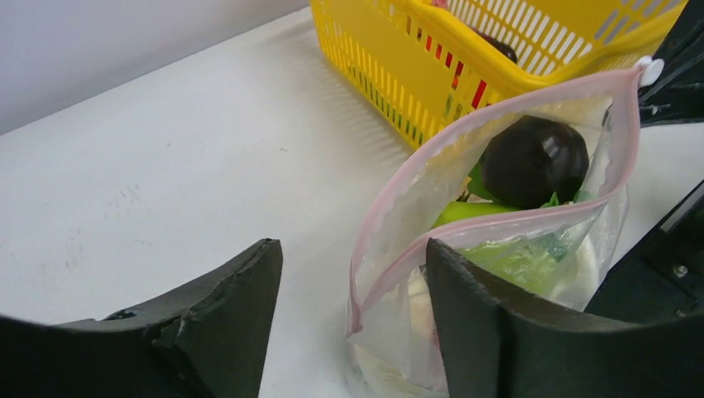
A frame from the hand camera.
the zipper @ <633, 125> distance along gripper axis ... 2.9 inches.
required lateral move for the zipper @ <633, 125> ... Right.
